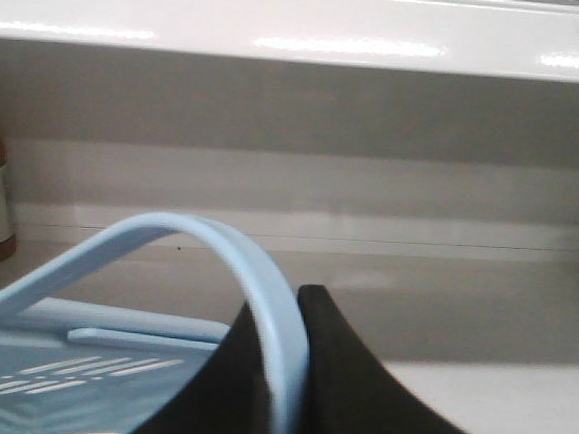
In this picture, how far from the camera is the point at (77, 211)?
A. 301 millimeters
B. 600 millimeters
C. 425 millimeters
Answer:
B
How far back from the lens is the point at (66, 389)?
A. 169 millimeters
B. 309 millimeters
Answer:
B
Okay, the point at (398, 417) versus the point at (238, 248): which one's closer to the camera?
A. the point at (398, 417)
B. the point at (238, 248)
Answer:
A
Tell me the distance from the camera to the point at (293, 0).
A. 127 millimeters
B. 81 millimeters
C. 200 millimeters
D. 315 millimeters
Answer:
C
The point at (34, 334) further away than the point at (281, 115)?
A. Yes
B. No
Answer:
B
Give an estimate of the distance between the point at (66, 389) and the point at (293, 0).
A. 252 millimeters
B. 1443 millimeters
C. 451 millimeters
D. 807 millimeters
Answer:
A
